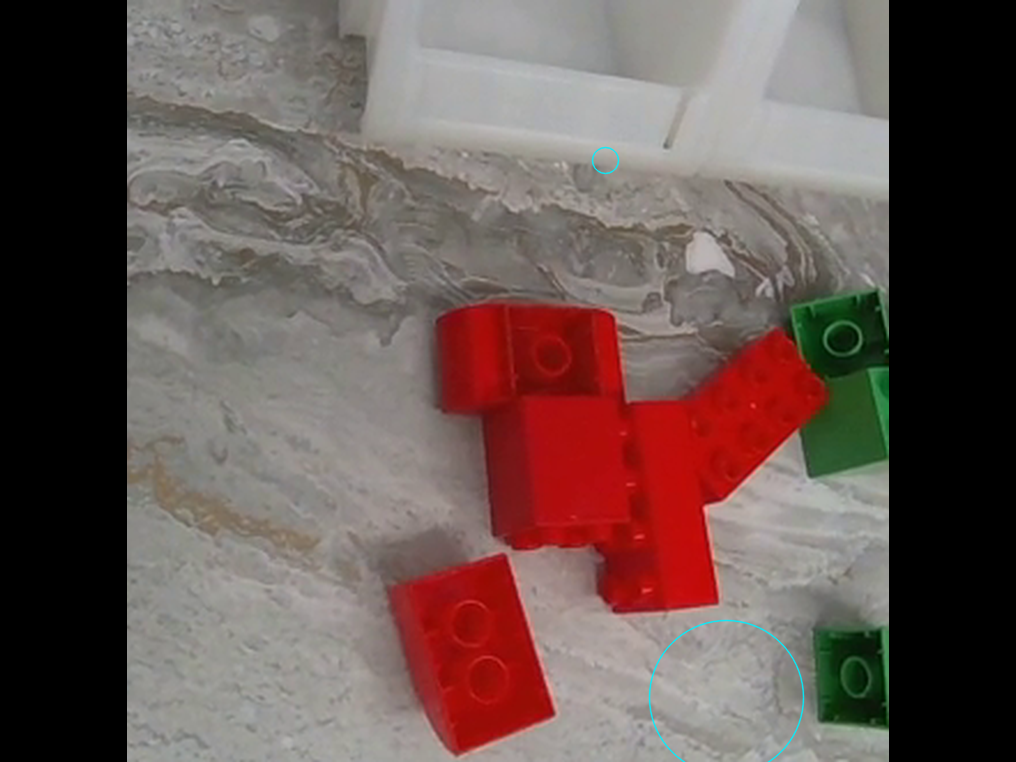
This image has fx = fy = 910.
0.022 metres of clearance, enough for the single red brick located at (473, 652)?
no
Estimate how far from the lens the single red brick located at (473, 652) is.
About 0.253 metres from the camera.
